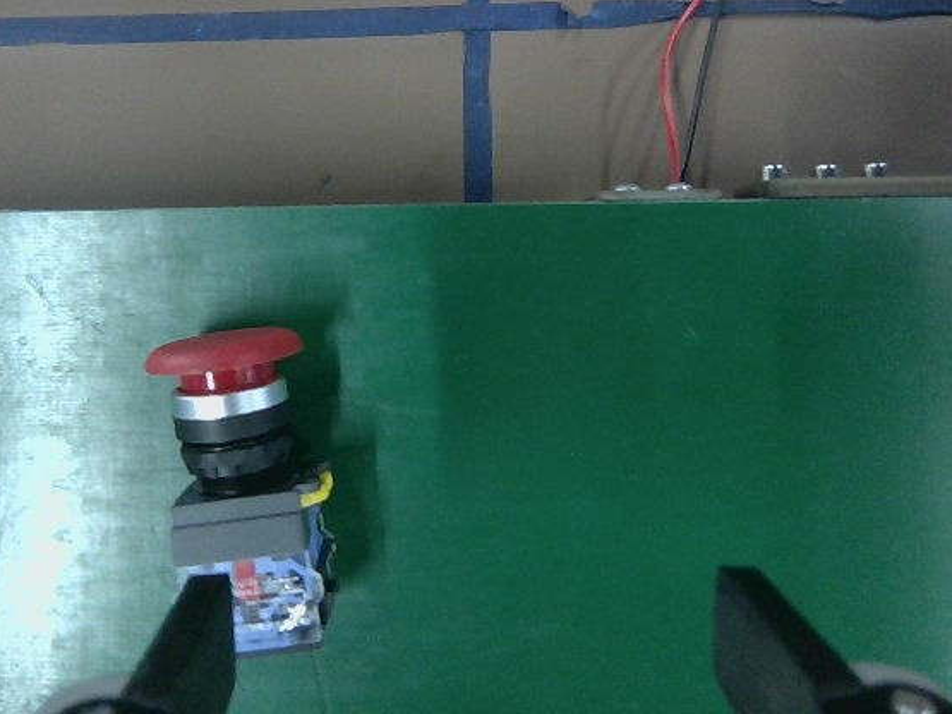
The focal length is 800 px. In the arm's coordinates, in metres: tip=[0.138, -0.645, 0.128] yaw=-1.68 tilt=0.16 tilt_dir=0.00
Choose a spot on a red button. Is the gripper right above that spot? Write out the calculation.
Red button: pixel (239, 474)
Spot straight below the gripper: (457, 519)
Gap right in the picture ≈ -0.056 m
Gap up in the picture ≈ 0.016 m
Picture right, in the arm's axes = (cos(yaw), sin(yaw)) = (cos(-1.68), sin(-1.68)) = (-0.109, -0.994)
Picture up, in the arm's axes = (-sin(yaw), cos(yaw)) = (0.994, -0.109)
Move = gap right * picture right + gap up * picture up = -0.056 * (-0.109, -0.994) + 0.016 * (0.994, -0.109) = (0.022, 0.054) m
Goal = tip + move = (0.138, -0.645) + (0.022, 0.054) = (0.160, -0.591) m
Length of the move = sqrt(0.022^2 + 0.054^2) = 0.058 m
Lined up (within 0.02 m)? 0.058 >= 0.02, so no
